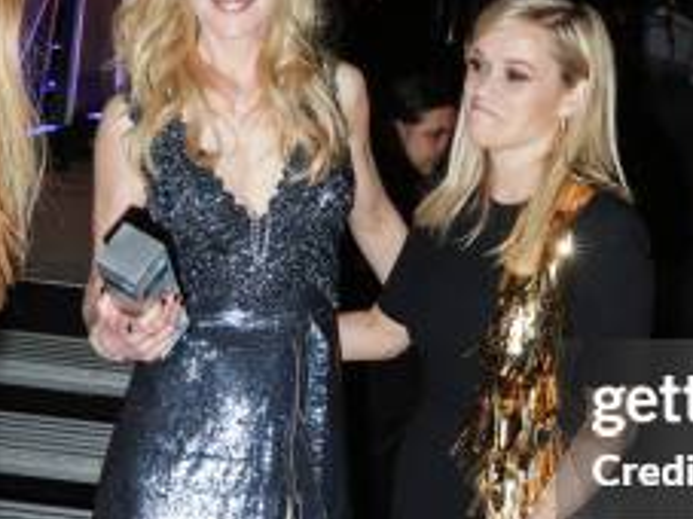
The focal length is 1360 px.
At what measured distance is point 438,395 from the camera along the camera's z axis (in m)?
2.18

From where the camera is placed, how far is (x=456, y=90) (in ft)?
11.9

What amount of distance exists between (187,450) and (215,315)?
215 mm

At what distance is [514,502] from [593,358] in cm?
25

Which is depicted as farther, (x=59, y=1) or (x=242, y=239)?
(x=59, y=1)

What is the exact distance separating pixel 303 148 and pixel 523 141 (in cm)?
36

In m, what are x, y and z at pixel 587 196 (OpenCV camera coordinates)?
(0.37, -0.10, 2.09)

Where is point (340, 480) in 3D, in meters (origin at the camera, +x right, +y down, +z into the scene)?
(-0.01, 0.37, 2.26)

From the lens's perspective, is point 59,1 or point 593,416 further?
point 59,1

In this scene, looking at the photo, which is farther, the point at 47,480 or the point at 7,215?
the point at 47,480

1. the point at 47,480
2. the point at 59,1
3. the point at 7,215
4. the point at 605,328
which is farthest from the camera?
the point at 59,1

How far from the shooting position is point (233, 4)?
7.27ft

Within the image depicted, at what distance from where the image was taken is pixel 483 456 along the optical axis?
82.6 inches

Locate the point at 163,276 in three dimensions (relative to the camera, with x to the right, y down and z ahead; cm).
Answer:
(-24, 2, 181)

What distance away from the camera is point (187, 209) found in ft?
7.16

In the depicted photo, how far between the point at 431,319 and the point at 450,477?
10.0 inches

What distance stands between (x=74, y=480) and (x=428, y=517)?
2170 mm

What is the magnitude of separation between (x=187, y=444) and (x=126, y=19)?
72 cm

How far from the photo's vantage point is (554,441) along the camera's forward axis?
2068mm

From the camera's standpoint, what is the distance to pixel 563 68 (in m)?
2.19

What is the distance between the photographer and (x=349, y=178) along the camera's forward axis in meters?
2.32

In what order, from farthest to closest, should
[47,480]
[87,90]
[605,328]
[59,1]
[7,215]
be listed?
[87,90]
[59,1]
[47,480]
[605,328]
[7,215]

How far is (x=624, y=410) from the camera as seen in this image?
6.62 feet
